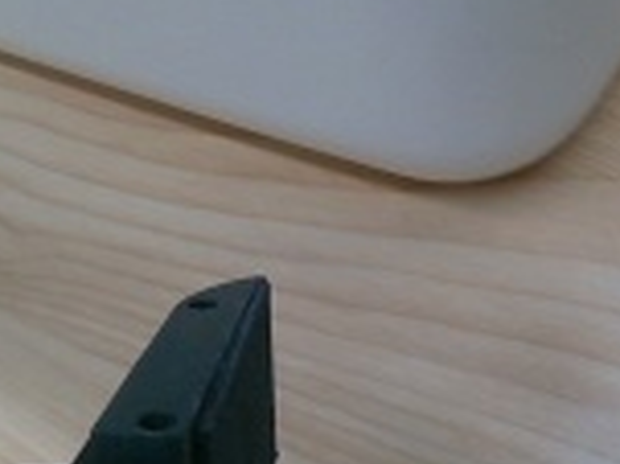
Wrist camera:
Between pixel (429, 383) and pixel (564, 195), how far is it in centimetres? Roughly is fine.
5 cm
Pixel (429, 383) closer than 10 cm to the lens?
No
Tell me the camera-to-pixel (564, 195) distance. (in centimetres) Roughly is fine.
19 cm
